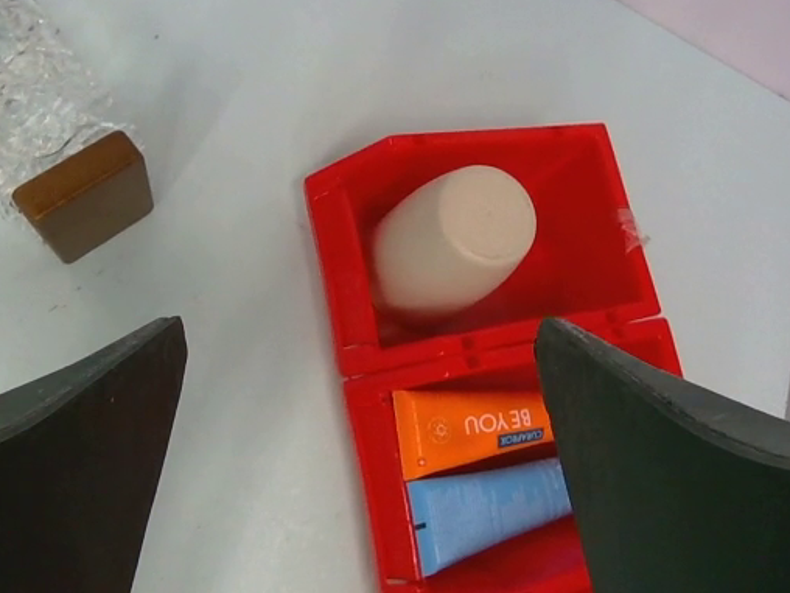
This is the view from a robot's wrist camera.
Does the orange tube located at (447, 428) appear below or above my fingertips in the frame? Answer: below
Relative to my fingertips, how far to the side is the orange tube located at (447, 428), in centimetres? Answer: right 4.6 centimetres
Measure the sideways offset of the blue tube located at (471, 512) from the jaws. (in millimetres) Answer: right 58 millimetres
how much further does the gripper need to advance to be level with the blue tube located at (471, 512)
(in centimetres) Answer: 1.6 centimetres
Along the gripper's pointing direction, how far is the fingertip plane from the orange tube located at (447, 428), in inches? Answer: 2.1 inches
